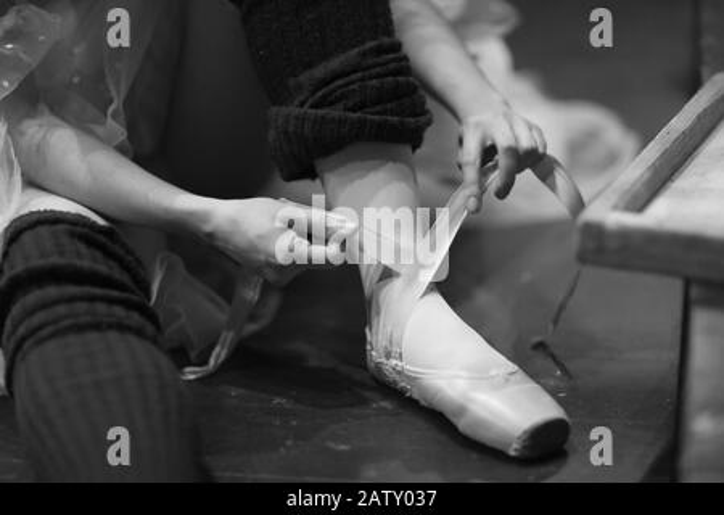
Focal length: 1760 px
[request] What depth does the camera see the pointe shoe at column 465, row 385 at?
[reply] Approximately 152.0cm
